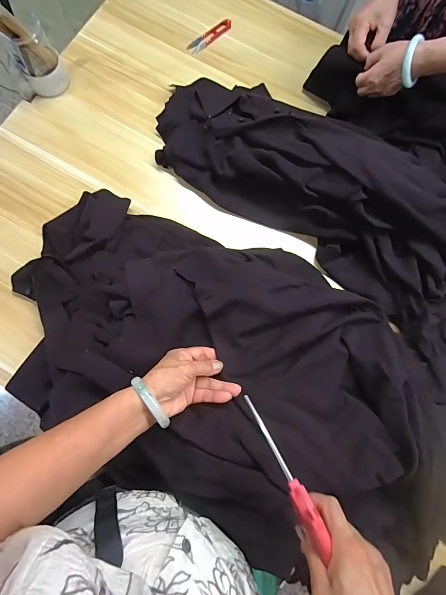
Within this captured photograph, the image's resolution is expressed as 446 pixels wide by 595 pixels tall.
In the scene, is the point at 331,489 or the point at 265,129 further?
the point at 265,129

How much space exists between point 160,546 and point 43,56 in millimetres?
794

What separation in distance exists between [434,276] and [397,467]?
314mm

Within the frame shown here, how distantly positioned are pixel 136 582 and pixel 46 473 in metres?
0.134

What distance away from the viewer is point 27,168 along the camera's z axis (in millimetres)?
603

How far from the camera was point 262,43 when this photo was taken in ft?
2.179

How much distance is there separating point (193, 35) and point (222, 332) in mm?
660

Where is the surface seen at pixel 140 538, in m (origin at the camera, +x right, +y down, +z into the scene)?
(-0.086, 0.249, 0.321)

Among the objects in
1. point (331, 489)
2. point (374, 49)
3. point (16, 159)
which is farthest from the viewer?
point (16, 159)

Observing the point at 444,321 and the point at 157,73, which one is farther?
the point at 157,73

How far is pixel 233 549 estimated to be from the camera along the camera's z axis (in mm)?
402

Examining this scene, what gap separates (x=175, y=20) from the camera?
67.8 centimetres

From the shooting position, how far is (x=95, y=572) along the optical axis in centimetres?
23.8

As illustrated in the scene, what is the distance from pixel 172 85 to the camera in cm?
63.7

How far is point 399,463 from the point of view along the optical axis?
419 millimetres

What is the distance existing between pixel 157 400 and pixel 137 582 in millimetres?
161

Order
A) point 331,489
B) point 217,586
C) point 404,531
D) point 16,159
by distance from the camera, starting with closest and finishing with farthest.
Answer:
point 217,586
point 331,489
point 404,531
point 16,159

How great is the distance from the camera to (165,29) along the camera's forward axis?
67.3 cm

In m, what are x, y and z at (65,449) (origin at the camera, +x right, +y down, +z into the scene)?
(-0.163, 0.158, 0.322)

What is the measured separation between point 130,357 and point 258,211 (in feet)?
1.205

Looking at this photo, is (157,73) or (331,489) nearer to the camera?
(331,489)

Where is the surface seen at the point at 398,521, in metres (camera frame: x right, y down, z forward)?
(0.264, 0.336, 0.465)

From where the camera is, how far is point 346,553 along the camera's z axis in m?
0.297
